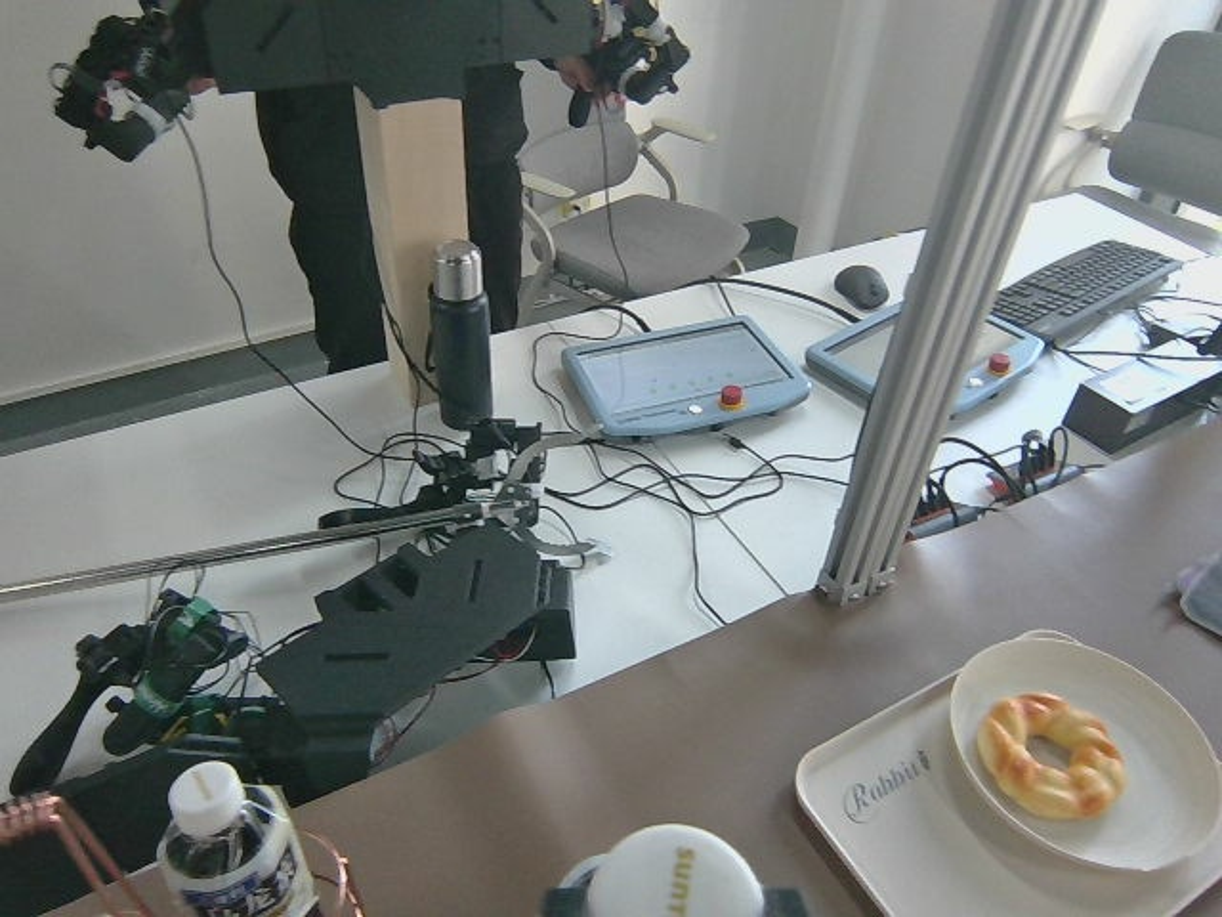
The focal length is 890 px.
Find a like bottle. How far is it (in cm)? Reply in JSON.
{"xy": [239, 851], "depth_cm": 43.9}
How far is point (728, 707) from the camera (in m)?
0.732
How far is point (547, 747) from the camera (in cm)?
69.9
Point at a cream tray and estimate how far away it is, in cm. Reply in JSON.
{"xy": [890, 793], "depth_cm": 67.4}
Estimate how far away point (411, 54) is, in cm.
86.0
